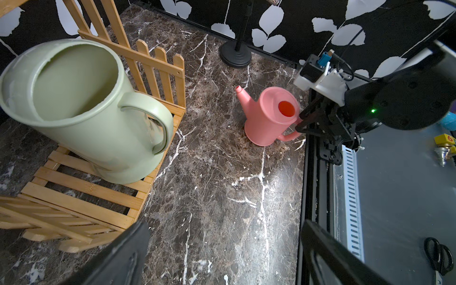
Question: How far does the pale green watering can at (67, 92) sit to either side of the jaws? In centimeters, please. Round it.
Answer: Left by 20 cm

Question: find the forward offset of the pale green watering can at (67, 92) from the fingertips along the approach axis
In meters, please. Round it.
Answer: Approx. 0.14 m

